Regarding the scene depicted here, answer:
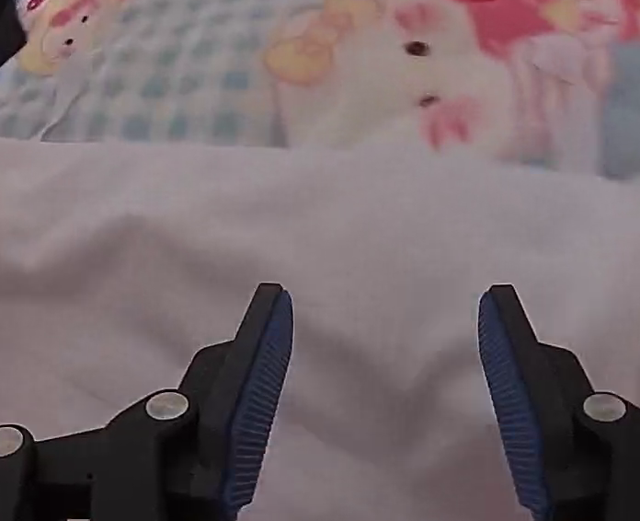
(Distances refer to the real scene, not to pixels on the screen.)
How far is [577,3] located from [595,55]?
52mm

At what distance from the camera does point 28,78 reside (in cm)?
37.5

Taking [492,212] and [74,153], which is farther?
[74,153]

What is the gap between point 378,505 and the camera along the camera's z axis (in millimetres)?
162

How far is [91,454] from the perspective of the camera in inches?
3.18

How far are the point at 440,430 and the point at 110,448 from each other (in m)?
0.108

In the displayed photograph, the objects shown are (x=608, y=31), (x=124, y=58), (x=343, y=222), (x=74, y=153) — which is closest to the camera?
(x=343, y=222)

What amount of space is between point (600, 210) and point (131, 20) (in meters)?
0.341

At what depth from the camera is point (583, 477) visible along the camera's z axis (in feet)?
0.229

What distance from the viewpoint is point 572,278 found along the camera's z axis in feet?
0.511

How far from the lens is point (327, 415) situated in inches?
6.85

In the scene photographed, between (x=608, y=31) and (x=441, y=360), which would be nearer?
(x=441, y=360)

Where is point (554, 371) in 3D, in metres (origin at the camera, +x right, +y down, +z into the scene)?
(0.038, 0.020, 0.088)

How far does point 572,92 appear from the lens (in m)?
0.219

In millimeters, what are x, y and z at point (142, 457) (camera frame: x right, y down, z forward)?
(-25, 29, 75)

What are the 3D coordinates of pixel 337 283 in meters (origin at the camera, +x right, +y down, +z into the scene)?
(0.005, 0.007, 0.181)

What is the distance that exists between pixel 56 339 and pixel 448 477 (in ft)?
0.544

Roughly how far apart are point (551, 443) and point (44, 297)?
0.221 m

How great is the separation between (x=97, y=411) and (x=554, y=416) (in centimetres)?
18.0

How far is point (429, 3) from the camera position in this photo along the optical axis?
28.2cm

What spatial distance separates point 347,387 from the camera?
17.3cm

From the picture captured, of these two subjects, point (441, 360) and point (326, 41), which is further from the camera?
point (326, 41)

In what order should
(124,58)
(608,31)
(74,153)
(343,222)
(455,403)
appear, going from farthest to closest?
(124,58) → (74,153) → (608,31) → (343,222) → (455,403)
